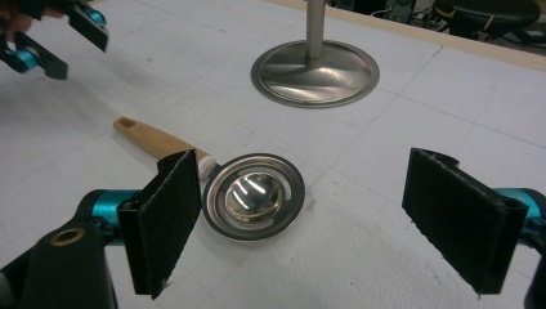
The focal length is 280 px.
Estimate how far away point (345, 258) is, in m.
0.17
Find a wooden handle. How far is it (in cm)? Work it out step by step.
Position in the image: (144, 135)
Edge pixels: (153, 155), (164, 132)
Size in pixels = sqrt((164 - 153)^2 + (155 - 132)^2) = 25 px
Actual size ≈ 2.2 cm
Distance from the camera = focal length * actual size / size in pixels = 280 * 2.2 / 25 = 24.6 cm
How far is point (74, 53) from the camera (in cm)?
40.5
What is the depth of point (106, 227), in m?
0.07
